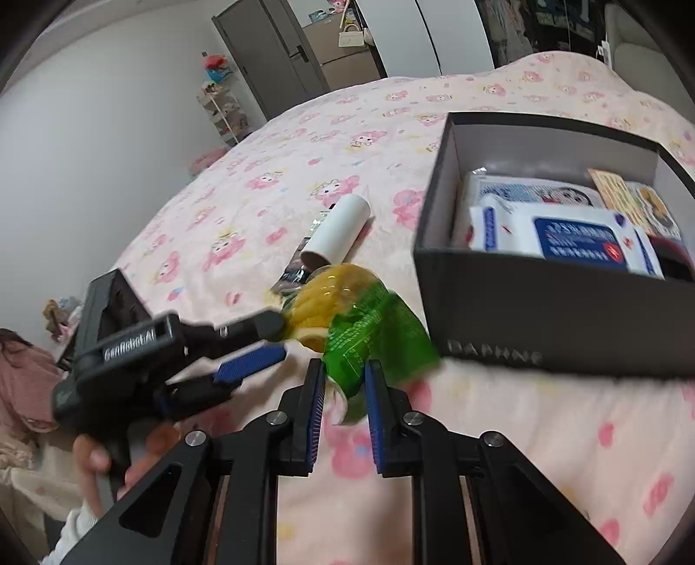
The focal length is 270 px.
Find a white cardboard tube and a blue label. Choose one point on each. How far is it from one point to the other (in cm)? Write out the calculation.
White cardboard tube: pixel (334, 238), depth ≈ 27.0 cm
Blue label: pixel (565, 240), depth ≈ 13.0 cm
Offset in the image plane ≈ 15.8 cm
Depth offset = 27.0 - 13.0 = 14.0 cm
Distance = √(offset in the image plane² + depth offset²) = √(15.8² + 14.0²) = 21.1 cm
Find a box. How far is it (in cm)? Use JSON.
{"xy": [512, 310], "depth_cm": 12.3}
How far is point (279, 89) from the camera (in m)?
2.081
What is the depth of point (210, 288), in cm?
34.0
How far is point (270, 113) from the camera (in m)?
2.353
